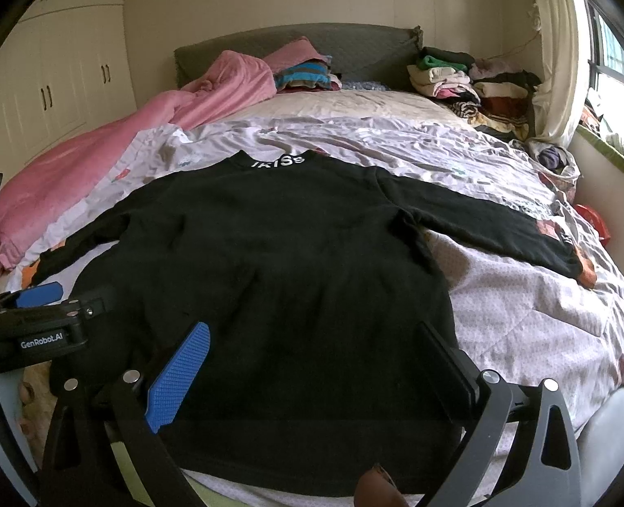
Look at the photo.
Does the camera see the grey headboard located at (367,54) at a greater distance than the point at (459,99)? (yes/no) Yes.
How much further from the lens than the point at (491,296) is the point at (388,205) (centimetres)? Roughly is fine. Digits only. 11
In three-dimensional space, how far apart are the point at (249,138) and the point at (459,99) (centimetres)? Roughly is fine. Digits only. 147
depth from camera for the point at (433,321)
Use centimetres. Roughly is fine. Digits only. 18
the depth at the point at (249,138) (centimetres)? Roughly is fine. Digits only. 58
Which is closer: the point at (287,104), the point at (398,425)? point at (398,425)
